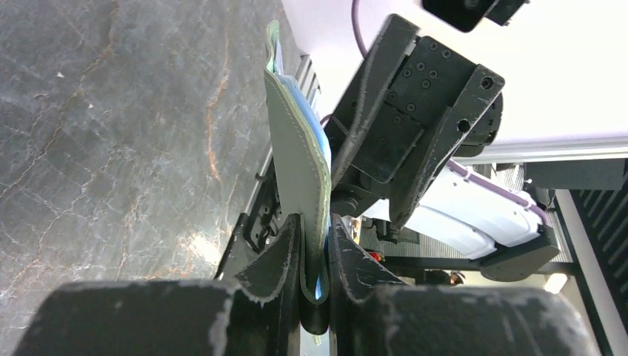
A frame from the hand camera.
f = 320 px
**Question:** What is the Euclidean distance between the surface at <170, 93> and the surface at <58, 229>?
(a) 43 cm
(b) 14 cm
(c) 21 cm
(d) 30 cm
**Answer:** (b) 14 cm

**Question:** camera to the surface at <531, 21> longer than camera to the surface at <43, 65>?
(a) No
(b) Yes
**Answer:** (b) Yes

**Question:** depth from camera for the surface at <372, 163>
(a) 42 cm
(b) 76 cm
(c) 138 cm
(d) 23 cm
**Answer:** (d) 23 cm

**Question:** How far away does the surface at <58, 229> sit from the point where this was shot?
(a) 9 cm
(b) 19 cm
**Answer:** (b) 19 cm

**Question:** Please tell me the depth of the surface at <266, 198> as seen from the camera.
(a) 43 cm
(b) 226 cm
(c) 74 cm
(d) 130 cm
**Answer:** (a) 43 cm

